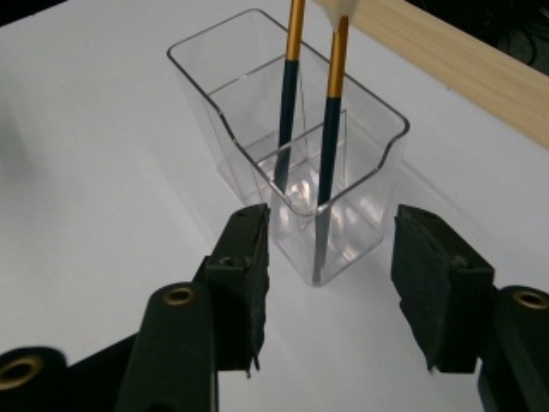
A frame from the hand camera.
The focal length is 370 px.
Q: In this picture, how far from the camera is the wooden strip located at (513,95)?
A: about 325mm
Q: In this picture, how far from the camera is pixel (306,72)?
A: about 211mm
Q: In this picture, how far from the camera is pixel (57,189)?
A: about 308mm
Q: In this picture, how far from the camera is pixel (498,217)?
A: about 237mm
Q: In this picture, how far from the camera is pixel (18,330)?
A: about 246mm
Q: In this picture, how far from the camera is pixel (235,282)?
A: about 71mm
